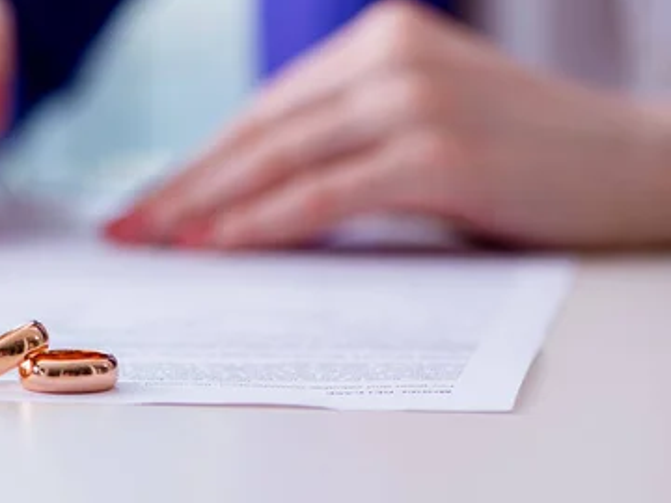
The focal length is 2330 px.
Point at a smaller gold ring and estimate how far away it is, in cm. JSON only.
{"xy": [4, 353], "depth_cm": 48.8}
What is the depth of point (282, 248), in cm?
69.5
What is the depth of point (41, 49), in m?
1.013
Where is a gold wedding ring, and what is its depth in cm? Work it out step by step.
Pixel: (69, 371)
Opposite edges: (19, 373), (118, 371)
Size in the image = √((118 - 19)² + (373 - 371)²) = 99 px
Actual size ≈ 2.0 cm
Depth = focal length × actual size / size in the image = 2330 × 2.0 / 99 = 47.1 cm
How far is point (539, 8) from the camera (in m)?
0.859
